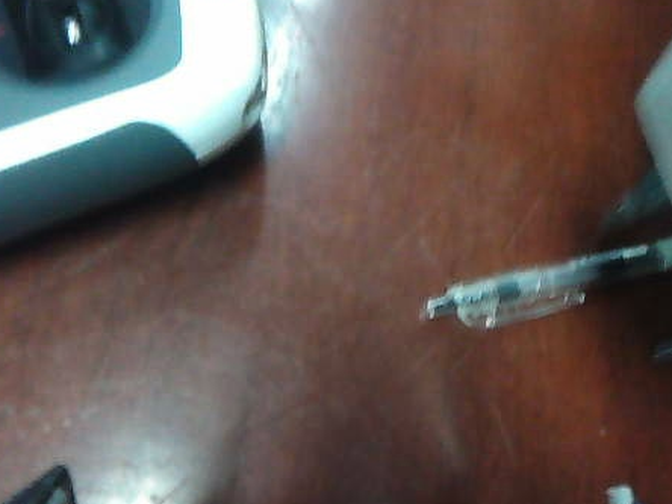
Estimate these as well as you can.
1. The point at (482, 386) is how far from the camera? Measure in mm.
220 mm
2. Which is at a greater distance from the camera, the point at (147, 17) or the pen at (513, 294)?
The pen at (513, 294)
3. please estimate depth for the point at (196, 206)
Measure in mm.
234 mm
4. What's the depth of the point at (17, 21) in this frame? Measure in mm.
191 mm
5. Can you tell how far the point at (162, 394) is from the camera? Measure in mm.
211 mm
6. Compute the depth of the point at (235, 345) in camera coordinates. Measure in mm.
218 mm
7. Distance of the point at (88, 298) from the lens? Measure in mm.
220 mm
